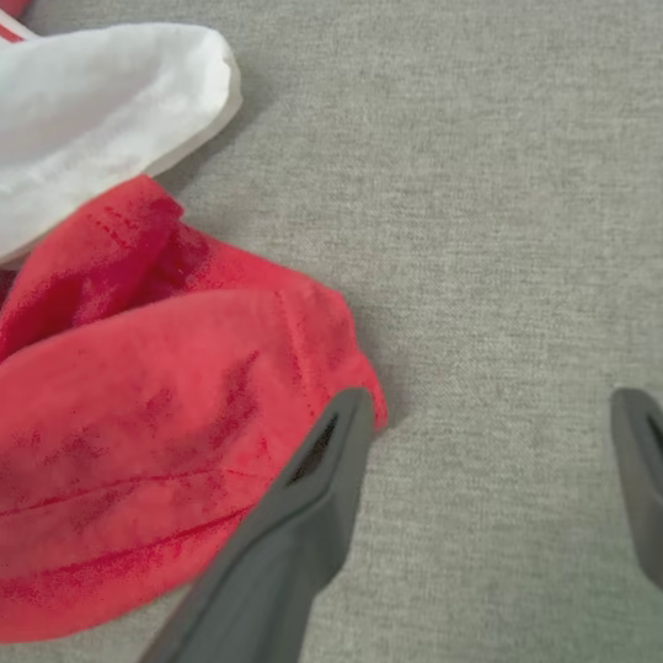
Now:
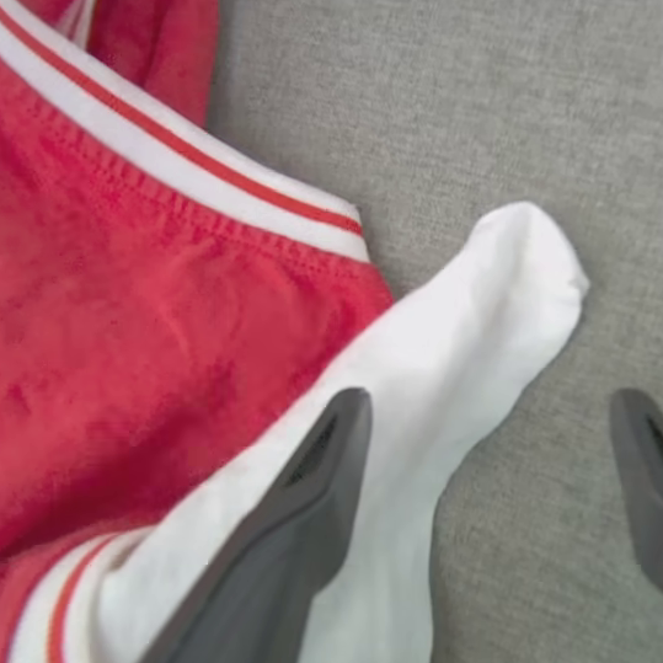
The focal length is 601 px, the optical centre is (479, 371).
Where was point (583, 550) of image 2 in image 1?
[276, 248]
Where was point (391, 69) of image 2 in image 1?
[122, 14]
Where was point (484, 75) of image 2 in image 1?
[184, 3]
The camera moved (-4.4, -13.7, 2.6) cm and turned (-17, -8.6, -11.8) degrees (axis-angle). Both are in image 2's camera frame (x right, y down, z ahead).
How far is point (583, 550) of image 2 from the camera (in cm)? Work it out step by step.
Match in image 1: (276, 248)
Lens distortion: small
With the camera's turn undone = (276, 248) rotated by (17, 8.6, 11.8) degrees = (405, 19)
Disparity in y = 19 - 550 = -531 px
Pixels from centre = 19 - 371 = -352 px
Depth = (focal length × move down - pixels from centre × move ahead) / disparity = (601 × (-13.7) - (-352) × 2.6) / (-531) = (-8233.7 - (-915.2)) / (-531) = -7318.5 / (-531) = 13.8 cm
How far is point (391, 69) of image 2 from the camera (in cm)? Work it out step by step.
Match in image 1: (122, 14)
Lens distortion: too large to triangulate
Estimated depth ≈ 15.9 cm
